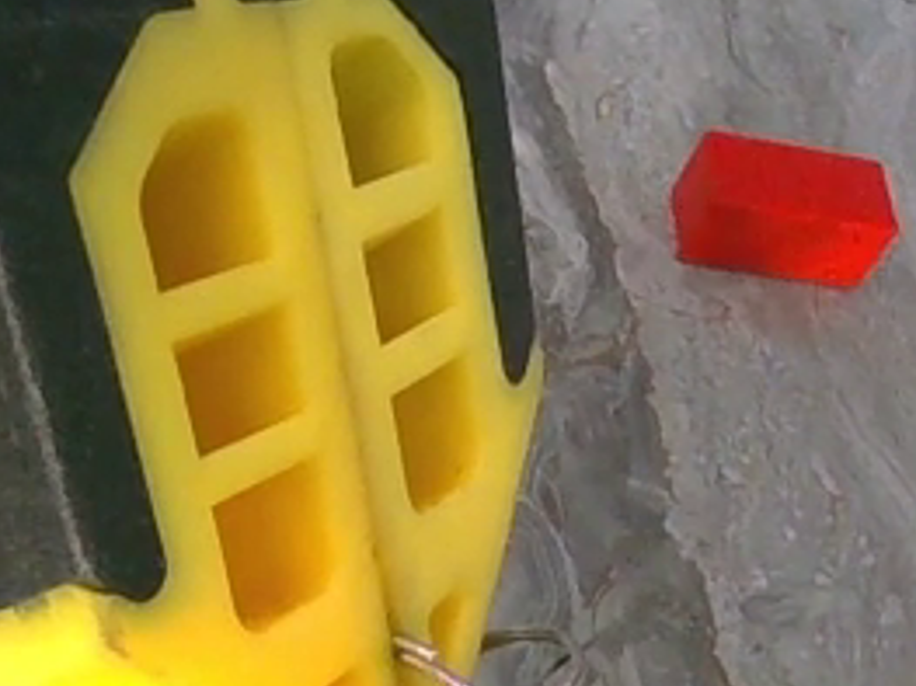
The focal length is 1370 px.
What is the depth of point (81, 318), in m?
0.077
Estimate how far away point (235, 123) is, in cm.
8.7
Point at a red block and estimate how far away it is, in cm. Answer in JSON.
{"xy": [778, 210], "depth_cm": 39.9}
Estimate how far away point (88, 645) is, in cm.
8.1
